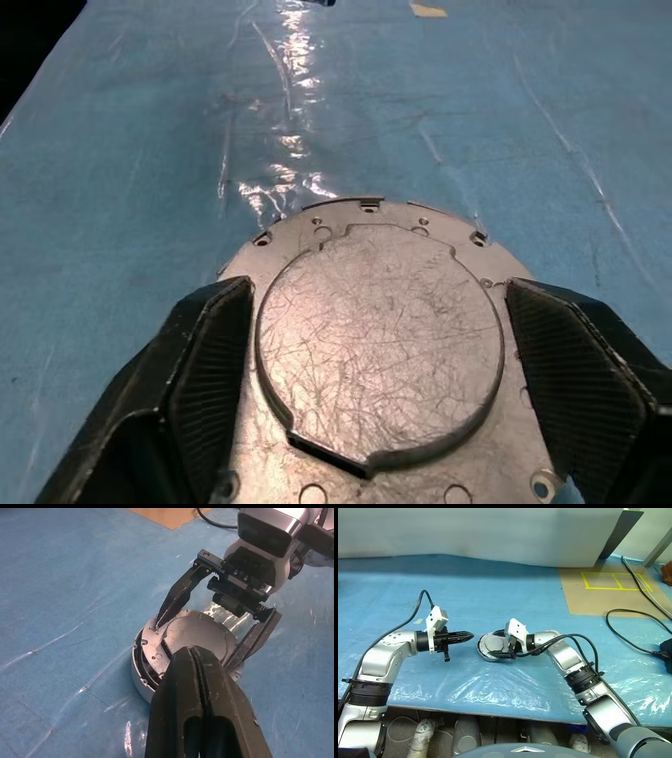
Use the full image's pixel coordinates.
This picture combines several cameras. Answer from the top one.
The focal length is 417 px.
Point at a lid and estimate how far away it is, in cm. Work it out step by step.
Location: (378, 335)
Edge pixels: (249, 360), (514, 347)
Apparent span = √((514 − 249)² + (360 − 347)²) = 265 px
True span ≈ 5.9 cm
Distance = focal length × true span / apparent span = 417 × 5.9 / 265 = 9.3 cm
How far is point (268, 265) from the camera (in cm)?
11.1
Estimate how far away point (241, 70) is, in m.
0.26
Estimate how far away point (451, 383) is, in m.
0.08
